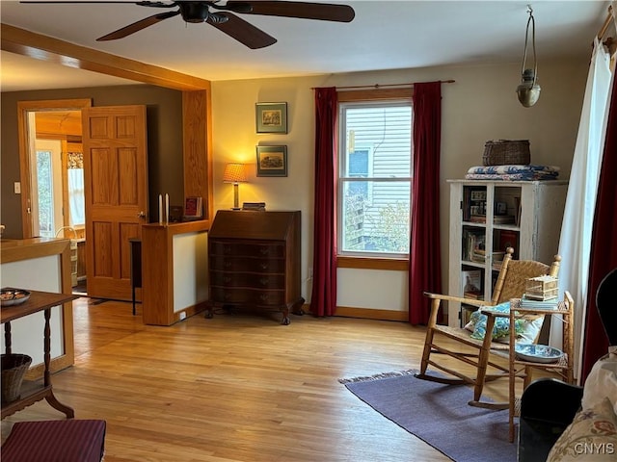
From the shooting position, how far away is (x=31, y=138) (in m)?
6.55

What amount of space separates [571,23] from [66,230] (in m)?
6.78

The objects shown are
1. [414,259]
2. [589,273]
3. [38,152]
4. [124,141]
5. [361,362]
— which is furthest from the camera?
[38,152]

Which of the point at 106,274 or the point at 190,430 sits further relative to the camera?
the point at 106,274

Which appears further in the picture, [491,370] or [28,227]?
[28,227]

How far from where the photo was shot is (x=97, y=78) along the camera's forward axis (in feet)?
18.4

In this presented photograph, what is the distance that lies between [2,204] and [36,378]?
382 centimetres

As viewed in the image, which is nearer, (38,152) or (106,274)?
(106,274)

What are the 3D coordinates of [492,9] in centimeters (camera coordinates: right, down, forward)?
(104, -126, 317)

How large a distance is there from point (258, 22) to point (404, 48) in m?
1.26

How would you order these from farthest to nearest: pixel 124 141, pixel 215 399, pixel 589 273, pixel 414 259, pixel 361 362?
pixel 124 141
pixel 414 259
pixel 361 362
pixel 215 399
pixel 589 273

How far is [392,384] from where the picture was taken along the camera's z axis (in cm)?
365

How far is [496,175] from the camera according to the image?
4250mm

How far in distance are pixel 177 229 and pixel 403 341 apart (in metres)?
2.25

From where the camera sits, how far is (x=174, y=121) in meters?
5.92

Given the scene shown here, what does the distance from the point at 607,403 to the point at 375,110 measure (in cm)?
396

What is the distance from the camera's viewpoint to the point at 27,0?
2064mm

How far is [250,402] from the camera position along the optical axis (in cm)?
336

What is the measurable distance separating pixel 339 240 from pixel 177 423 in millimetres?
2757

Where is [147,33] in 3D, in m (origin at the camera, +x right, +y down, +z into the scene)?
(-1.07, -1.31, 3.70)

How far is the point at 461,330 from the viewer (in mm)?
3607

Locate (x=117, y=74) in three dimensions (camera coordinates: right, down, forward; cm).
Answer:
(-159, -130, 464)

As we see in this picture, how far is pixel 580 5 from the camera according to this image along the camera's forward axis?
3.10 meters
